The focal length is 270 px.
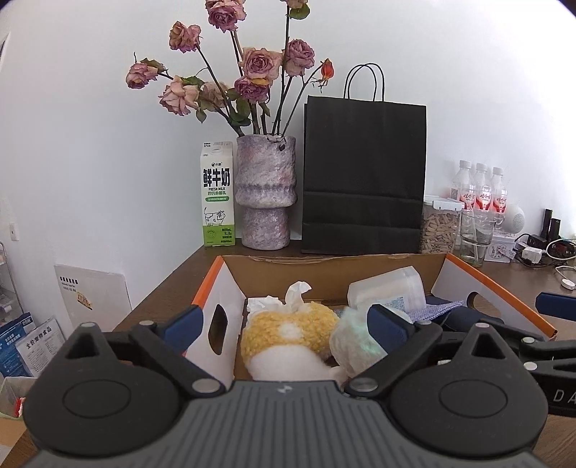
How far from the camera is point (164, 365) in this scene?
65mm

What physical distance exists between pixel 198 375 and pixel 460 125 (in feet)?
2.49

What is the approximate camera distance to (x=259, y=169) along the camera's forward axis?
1.681 feet

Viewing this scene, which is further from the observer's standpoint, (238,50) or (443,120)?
(443,120)

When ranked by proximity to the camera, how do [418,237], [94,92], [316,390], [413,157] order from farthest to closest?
1. [94,92]
2. [418,237]
3. [413,157]
4. [316,390]

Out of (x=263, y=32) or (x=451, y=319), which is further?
(x=263, y=32)

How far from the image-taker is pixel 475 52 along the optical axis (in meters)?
0.47

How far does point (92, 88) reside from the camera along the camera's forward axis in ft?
1.94

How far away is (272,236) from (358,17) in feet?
1.98

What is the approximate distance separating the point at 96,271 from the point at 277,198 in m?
0.72

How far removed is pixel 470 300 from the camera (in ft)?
0.92

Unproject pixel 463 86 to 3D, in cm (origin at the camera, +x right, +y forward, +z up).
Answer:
(47.3, 51.3, 41.2)

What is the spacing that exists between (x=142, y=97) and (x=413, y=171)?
71.8 centimetres

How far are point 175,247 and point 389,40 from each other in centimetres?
80.5

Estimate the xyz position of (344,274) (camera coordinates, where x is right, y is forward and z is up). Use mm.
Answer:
(76, 344, -44)

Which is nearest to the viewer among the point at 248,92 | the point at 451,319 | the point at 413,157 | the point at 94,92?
the point at 451,319

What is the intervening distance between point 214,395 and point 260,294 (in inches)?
11.78

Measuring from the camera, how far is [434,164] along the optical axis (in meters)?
0.59

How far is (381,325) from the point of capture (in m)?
0.12

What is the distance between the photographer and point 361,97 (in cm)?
55.0

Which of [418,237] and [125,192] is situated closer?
[418,237]

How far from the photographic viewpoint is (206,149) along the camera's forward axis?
550 mm

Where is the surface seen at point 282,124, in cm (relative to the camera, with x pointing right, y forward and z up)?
(-0.7, 57.8, 26.8)
